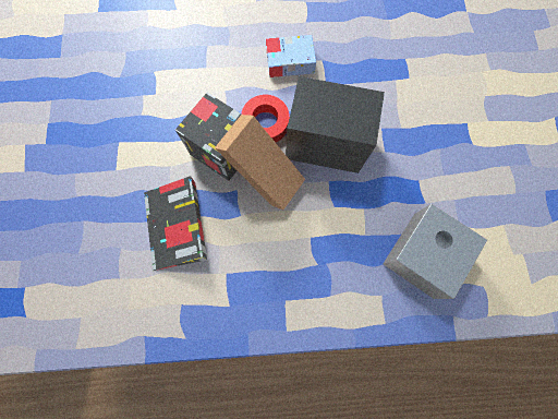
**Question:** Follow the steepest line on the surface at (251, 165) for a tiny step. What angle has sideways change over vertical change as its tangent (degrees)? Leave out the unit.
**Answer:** 42

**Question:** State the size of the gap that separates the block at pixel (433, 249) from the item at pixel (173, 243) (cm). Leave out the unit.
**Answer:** 20

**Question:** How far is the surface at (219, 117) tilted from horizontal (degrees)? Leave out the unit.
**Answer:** 0

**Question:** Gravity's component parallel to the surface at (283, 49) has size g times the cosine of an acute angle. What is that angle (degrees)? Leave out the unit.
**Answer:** 90

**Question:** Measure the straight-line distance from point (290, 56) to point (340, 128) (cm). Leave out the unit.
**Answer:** 15

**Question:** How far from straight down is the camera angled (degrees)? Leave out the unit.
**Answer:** 14

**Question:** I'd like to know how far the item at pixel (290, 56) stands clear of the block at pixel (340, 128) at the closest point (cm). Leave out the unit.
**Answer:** 6

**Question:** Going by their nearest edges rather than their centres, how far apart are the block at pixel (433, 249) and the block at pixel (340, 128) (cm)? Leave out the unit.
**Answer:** 8

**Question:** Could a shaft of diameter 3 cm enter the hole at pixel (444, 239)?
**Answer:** nope

